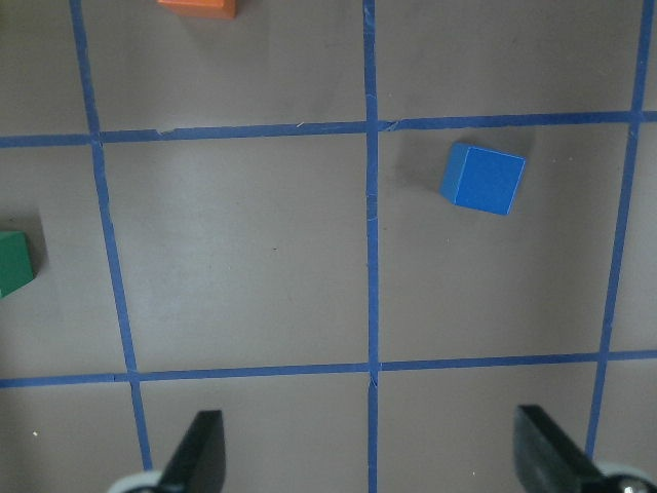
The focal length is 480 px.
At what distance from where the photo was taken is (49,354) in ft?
1.560

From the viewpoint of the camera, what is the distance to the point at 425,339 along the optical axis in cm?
47.9

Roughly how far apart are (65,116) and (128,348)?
0.225m

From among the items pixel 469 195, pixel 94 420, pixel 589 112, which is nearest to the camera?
pixel 469 195

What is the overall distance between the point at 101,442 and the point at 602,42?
0.618 m

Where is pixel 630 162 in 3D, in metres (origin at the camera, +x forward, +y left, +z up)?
(0.435, -0.274, 0.077)

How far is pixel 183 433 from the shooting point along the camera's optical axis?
50.4cm

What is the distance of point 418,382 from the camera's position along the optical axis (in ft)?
1.615

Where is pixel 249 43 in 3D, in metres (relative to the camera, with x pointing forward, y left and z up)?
(0.401, 0.068, 0.170)

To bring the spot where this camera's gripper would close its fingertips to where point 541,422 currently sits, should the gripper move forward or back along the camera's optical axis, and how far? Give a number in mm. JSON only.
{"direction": "back", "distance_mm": 29}

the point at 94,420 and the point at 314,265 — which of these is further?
the point at 94,420

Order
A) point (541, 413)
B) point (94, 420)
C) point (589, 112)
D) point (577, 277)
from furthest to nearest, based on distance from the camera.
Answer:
1. point (94, 420)
2. point (577, 277)
3. point (589, 112)
4. point (541, 413)

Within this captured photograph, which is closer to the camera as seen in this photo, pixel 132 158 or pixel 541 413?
pixel 541 413

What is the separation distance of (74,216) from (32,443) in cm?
25.9

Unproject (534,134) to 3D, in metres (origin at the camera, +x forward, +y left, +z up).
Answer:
(0.426, -0.182, 0.100)

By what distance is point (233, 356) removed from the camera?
480mm

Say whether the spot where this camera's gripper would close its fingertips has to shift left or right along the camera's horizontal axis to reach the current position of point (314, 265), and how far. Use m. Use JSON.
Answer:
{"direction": "left", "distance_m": 0.027}

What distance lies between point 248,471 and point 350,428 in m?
0.122

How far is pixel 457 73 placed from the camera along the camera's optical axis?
0.411 meters

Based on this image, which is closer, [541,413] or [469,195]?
[541,413]

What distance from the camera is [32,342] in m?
0.472

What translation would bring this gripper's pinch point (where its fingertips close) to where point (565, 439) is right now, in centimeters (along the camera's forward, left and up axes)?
(-3.8, -4.8, 0.8)

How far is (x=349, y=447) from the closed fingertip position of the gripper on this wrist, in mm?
386

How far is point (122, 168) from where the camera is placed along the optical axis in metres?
0.427

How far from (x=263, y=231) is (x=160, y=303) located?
0.124 m

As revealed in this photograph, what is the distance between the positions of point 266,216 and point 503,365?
284mm

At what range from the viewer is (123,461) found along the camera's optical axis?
51.2cm
